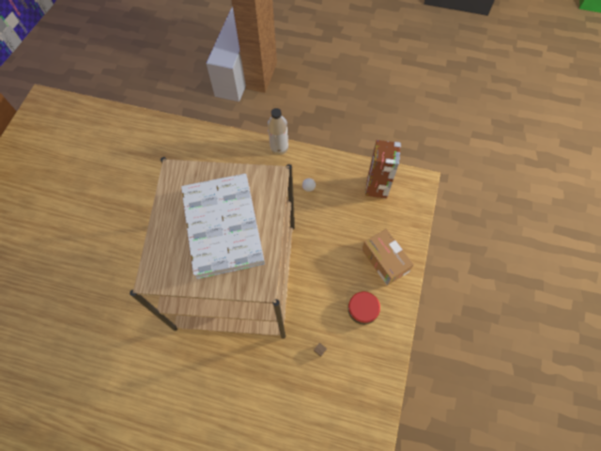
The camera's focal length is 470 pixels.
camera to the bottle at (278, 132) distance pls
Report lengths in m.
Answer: About 1.37 meters from the camera.
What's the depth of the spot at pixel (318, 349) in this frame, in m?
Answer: Roughly 1.20 meters from the viewpoint.
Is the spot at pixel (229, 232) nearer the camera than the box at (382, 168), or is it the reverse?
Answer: Closer: the spot at pixel (229, 232)
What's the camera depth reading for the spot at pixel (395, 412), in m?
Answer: Close to 1.16 meters.
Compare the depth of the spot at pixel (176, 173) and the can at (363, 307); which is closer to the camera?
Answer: It looks like the spot at pixel (176, 173) is nearer.
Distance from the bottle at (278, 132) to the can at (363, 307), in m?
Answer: Looks like 0.56 meters.
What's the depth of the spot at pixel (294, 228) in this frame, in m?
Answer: About 1.37 meters from the camera.
